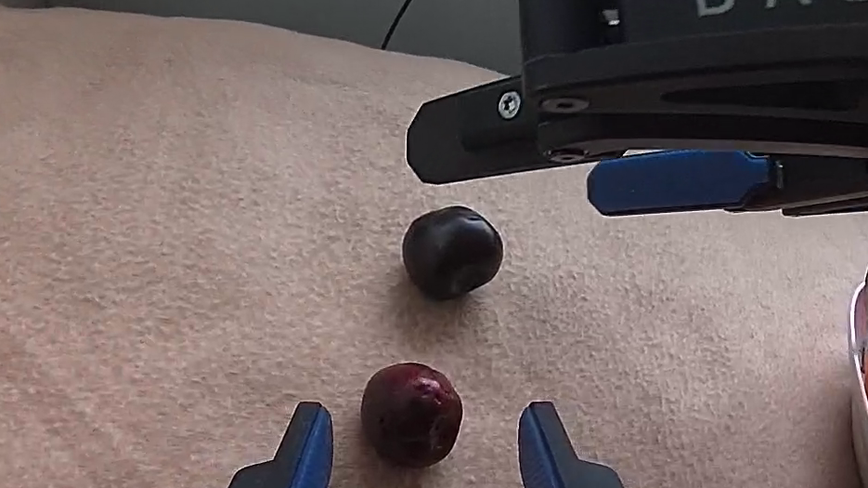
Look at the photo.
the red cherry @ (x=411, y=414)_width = 2.4 cm
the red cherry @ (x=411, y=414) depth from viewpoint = 12.5 cm
